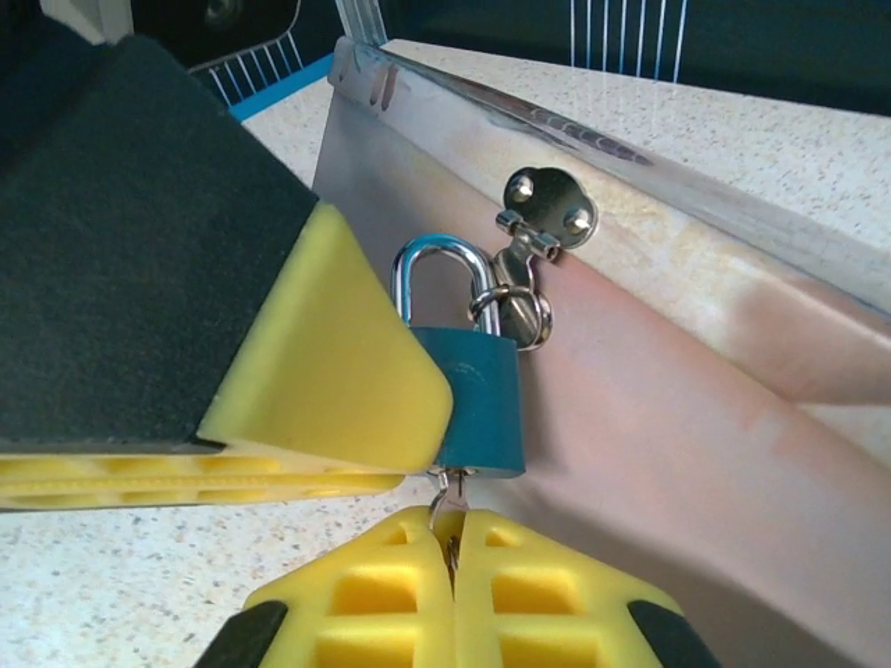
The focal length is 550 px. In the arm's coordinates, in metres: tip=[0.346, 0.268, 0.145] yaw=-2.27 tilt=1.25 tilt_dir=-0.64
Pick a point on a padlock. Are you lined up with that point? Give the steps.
Padlock: pixel (483, 404)
Going straight down, the gripper lands at: (455, 541)
Error right in the picture ≈ 0.008 m
Error up in the picture ≈ 0.016 m
Picture right, in the arm's axes = (cos(yaw), sin(yaw)) = (cos(-2.27), sin(-2.27)) = (-0.644, -0.765)
Picture up, in the arm's axes = (-sin(yaw), cos(yaw)) = (0.765, -0.644)
Move = error right × picture right + error up × picture up = 0.008 × (-0.644, -0.765) + 0.016 × (0.765, -0.644) = (0.007, -0.016) m
New position = tip + move = (0.346, 0.268) + (0.007, -0.016) = (0.353, 0.252) m
Length of the move = √(0.007² + (-0.016)²) = 0.017 m
Lined up (within 0.02 m)? 0.017 < 0.02, so yes
